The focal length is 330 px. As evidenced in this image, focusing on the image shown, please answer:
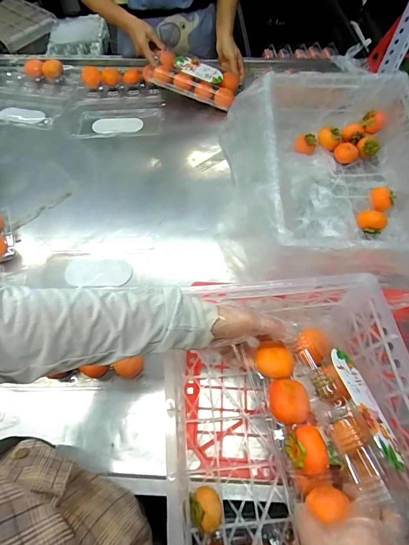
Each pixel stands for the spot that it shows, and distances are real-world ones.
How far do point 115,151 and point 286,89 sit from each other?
0.460 metres

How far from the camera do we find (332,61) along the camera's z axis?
3.223 feet

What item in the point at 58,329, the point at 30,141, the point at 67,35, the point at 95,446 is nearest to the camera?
the point at 58,329

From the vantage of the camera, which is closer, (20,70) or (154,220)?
(154,220)

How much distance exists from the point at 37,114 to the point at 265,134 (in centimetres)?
64.3

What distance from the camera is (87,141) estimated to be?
0.835 meters

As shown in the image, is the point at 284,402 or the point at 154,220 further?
the point at 154,220

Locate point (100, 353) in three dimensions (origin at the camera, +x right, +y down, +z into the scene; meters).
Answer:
(-0.119, 0.091, 0.381)

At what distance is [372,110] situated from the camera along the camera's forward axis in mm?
755

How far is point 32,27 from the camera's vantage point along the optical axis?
1519 mm

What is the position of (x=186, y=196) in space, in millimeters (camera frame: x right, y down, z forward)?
(-46, -190, 787)

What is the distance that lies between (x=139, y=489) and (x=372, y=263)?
527 millimetres

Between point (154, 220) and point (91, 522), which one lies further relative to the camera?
point (154, 220)

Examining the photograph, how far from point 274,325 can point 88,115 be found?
0.794 meters

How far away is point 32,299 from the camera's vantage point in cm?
33.5

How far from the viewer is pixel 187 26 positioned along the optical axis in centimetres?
90.0

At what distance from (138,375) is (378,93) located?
0.787m

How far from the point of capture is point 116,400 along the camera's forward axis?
575 millimetres

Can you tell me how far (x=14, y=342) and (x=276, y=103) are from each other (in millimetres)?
749

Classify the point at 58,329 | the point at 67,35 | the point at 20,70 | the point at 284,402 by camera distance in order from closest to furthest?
the point at 58,329 < the point at 284,402 < the point at 20,70 < the point at 67,35

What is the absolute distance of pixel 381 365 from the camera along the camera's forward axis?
477 millimetres

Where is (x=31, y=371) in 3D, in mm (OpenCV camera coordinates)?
(-180, 101, 347)

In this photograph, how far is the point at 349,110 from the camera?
0.771 meters
